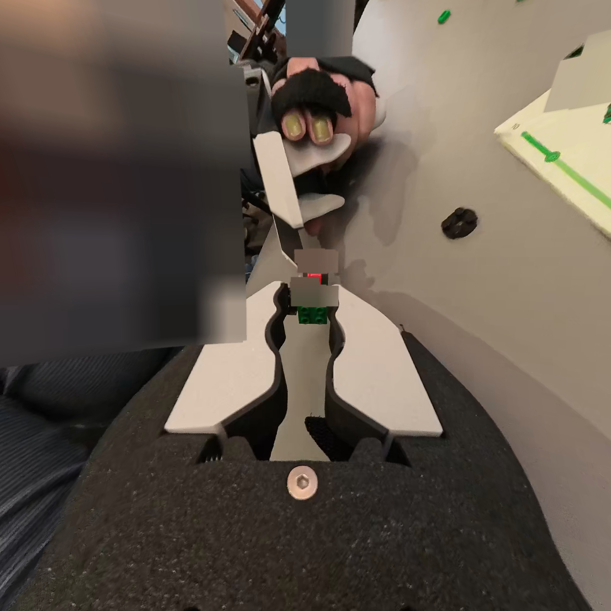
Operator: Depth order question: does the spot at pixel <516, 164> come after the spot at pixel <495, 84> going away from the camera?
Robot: No
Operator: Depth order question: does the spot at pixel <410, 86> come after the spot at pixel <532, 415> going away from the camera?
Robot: Yes
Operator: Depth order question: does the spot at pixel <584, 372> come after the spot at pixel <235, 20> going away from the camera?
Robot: No
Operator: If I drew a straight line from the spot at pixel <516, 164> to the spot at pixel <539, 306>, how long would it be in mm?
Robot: 75 mm
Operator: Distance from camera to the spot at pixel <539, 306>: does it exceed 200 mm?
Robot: No
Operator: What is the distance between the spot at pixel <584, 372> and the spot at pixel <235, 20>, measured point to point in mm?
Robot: 5175 mm
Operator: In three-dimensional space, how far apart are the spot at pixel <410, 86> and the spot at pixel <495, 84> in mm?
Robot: 91 mm
